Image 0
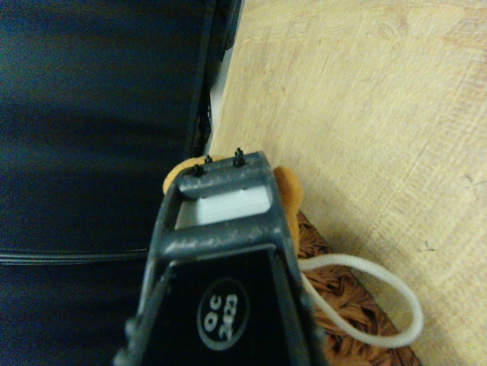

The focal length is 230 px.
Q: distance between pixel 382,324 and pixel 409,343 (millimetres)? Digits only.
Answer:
16
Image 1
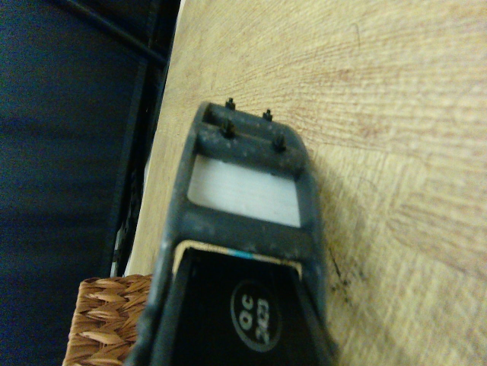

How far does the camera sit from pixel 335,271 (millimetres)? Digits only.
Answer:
74
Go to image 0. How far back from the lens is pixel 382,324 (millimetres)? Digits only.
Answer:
142
